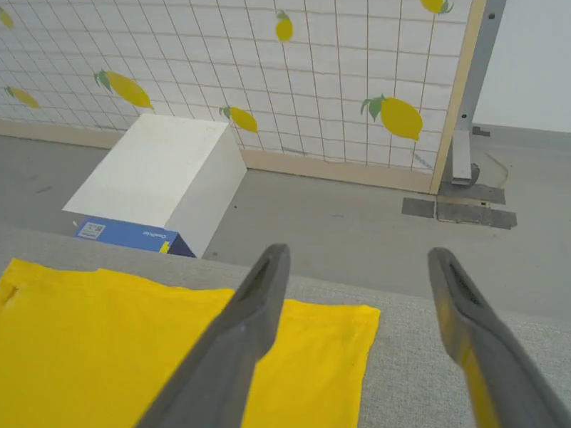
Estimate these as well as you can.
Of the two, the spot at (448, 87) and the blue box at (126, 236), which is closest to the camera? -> The spot at (448, 87)
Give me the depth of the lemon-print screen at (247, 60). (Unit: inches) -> Around 26 in
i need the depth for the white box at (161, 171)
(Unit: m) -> Around 0.74 m
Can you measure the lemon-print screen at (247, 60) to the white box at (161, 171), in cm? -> Around 27 cm
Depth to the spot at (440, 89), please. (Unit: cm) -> Around 57 cm
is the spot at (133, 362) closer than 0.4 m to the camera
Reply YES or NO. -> YES
